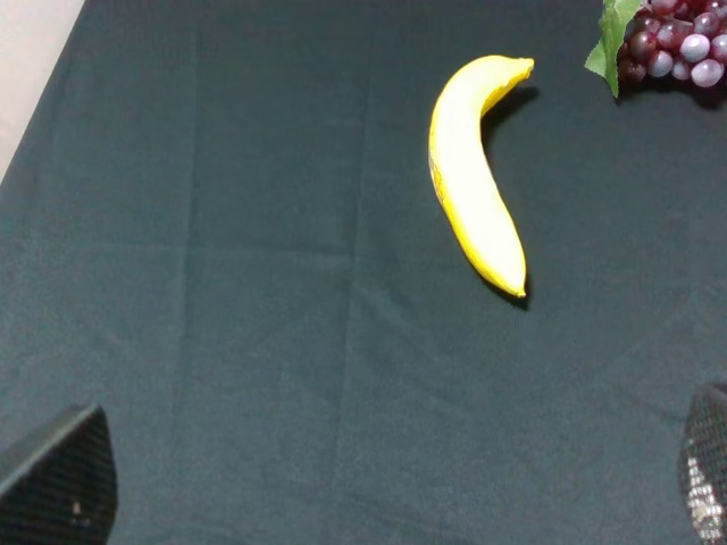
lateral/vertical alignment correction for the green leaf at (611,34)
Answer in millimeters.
165 mm to the right, 41 mm up
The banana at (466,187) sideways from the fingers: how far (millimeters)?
54 mm to the right
